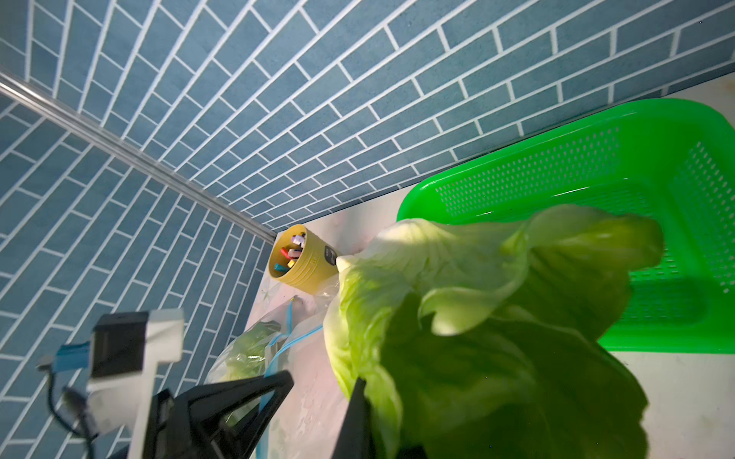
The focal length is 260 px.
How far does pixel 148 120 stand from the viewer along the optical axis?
1.950 feet

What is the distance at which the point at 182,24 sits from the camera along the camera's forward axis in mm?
418

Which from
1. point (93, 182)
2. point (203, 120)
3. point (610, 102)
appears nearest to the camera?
point (610, 102)

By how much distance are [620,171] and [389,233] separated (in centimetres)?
41.5

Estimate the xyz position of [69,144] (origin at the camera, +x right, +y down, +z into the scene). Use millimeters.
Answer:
(-717, -208, 614)

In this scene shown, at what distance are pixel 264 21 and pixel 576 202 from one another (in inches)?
21.51

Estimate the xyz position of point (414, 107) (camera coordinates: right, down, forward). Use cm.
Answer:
(8.3, -22.8, 48.4)

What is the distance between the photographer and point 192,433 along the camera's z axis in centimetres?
18.2

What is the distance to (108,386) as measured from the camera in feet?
0.541

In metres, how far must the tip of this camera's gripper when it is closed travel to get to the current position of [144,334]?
0.170

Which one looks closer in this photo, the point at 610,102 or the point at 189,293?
the point at 610,102

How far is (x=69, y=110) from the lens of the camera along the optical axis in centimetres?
58.6

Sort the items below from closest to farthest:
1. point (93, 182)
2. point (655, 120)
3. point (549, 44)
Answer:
point (655, 120) < point (549, 44) < point (93, 182)

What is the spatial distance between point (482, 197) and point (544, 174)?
94 mm

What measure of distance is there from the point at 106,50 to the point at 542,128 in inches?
31.43

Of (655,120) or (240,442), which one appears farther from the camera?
(655,120)

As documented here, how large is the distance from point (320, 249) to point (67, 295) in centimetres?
57.4

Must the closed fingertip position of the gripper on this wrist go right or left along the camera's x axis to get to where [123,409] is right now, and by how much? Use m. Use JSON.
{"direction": "left", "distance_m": 0.164}

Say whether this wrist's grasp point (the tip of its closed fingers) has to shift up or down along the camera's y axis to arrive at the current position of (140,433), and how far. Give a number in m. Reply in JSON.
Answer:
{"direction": "down", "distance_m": 0.069}

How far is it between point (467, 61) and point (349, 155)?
0.983ft

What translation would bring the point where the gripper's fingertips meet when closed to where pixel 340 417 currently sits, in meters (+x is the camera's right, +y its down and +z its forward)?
(-0.056, 0.253, 0.371)

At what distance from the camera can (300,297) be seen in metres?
0.699

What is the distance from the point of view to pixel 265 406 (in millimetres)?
227

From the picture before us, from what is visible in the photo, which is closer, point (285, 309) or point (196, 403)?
point (196, 403)

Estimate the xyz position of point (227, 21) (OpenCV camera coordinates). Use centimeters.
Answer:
(-22.7, -32.1, 40.9)

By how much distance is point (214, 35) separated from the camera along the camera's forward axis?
1.407 ft

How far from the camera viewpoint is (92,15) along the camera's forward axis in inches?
16.49
